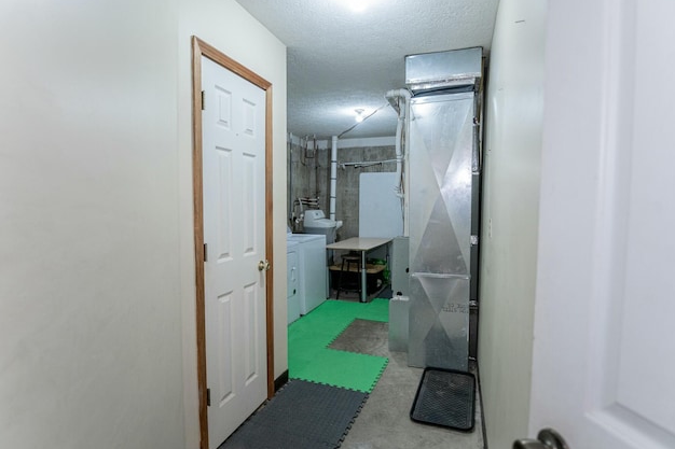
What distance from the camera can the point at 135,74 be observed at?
4.40 ft

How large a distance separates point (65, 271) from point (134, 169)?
0.45 m

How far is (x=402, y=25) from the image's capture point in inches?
91.9

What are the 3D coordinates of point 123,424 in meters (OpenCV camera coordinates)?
(-0.79, 0.74, 1.30)

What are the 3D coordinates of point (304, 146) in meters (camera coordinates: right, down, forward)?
(-0.58, -1.38, 6.26)

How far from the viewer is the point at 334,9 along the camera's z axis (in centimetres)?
211

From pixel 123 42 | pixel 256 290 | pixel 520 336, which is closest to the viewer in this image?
pixel 520 336

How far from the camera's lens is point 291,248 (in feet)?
13.4

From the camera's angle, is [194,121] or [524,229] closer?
[524,229]

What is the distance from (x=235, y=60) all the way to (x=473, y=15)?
152 centimetres

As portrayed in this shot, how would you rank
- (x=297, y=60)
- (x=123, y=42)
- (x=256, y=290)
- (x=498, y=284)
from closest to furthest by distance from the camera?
(x=123, y=42) < (x=498, y=284) < (x=256, y=290) < (x=297, y=60)

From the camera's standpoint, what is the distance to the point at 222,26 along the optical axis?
1.95 m

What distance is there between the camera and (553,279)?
0.58m

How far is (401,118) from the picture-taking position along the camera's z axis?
338 cm

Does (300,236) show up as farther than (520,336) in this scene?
Yes

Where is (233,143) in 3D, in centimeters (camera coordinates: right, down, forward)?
(-61, -47, 205)

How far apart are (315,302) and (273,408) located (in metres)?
2.27

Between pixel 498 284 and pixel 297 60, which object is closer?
pixel 498 284

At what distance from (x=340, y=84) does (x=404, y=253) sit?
177 cm

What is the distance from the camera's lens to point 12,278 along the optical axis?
0.92m

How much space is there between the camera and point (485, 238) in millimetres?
2508

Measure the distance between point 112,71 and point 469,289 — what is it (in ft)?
9.07

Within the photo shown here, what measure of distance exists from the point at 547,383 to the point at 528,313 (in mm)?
331
